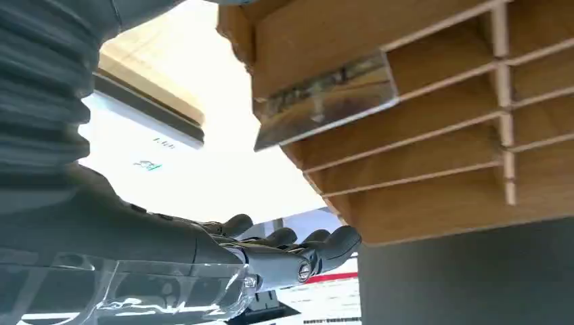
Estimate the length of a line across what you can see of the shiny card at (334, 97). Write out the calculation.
Actual span ≈ 5.4 cm
Endpoints: (260, 128), (391, 74)
Span in the image = √((391 - 260)² + (128 - 74)²) = 142 px
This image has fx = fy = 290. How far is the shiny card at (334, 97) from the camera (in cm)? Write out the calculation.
Distance from the camera = focal length · actual span / span in the image = 290 · 5.4 / 142 = 11.0 cm
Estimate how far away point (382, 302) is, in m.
0.258
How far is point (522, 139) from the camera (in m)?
0.142
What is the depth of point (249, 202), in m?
0.588
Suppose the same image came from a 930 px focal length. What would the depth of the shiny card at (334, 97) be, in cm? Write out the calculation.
Distance from the camera = focal length · actual span / span in the image = 930 · 5.4 / 142 = 35.4 cm
